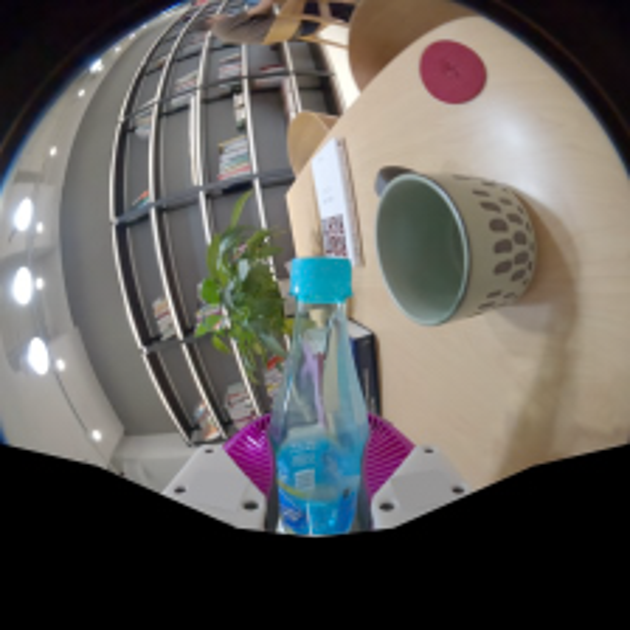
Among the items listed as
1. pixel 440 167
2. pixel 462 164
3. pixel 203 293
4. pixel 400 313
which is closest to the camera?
pixel 462 164

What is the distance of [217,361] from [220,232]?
3.708 ft

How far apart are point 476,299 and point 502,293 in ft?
0.085

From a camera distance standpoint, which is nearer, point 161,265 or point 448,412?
point 448,412

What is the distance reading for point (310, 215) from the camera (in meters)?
0.677

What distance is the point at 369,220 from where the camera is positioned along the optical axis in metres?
0.360

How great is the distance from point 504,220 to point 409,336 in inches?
9.83

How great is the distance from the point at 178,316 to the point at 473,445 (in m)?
1.965

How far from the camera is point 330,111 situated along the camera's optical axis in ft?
5.682

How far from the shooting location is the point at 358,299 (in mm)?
489

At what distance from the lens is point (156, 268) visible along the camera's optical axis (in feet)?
5.738

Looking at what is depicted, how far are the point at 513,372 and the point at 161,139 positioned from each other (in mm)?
2571

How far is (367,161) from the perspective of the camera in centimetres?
30.7

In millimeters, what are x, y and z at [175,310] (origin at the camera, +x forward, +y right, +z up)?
(1663, -1073, 26)

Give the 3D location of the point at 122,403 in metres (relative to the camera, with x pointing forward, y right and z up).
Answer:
(1.925, -2.156, -0.995)

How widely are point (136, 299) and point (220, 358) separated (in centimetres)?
94.3

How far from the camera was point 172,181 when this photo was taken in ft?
5.199

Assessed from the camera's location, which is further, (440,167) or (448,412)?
(448,412)

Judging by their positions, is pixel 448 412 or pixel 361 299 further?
pixel 361 299

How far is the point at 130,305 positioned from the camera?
1548 millimetres

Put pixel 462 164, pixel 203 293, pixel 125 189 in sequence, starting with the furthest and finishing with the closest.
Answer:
pixel 125 189 → pixel 203 293 → pixel 462 164

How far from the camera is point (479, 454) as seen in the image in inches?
7.83

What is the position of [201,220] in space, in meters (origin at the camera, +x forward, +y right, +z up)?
(1.752, -0.941, 0.764)
